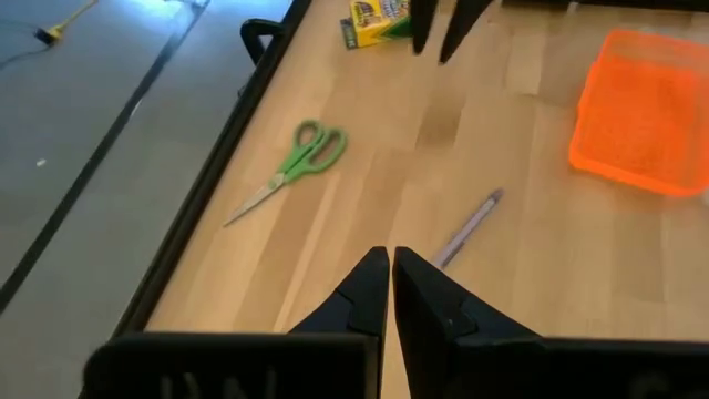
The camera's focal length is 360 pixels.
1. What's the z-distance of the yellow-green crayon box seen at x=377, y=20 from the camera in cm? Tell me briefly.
That's 53.8 centimetres.
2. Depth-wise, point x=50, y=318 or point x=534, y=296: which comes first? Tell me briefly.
Point x=534, y=296, by the look of it.
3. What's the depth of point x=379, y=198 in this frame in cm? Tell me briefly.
Roughly 44.2 centimetres from the viewpoint.
